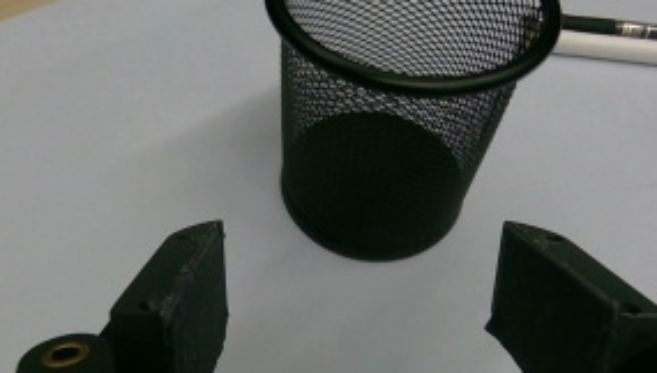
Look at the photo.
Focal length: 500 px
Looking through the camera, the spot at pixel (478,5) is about 0.187 m away.
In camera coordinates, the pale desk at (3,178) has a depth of 0.227 m.
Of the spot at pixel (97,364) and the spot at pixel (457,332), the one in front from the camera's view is the spot at pixel (97,364).
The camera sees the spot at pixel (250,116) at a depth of 0.258 m.
